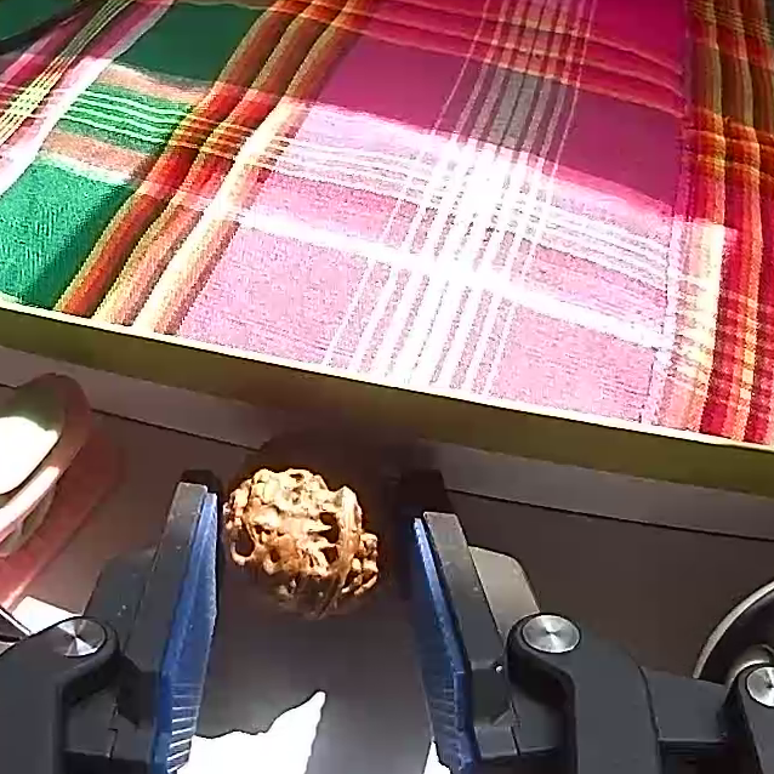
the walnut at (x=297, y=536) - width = 2.6 cm.
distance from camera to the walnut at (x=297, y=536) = 10.6 cm.
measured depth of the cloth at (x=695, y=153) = 17.5 cm.
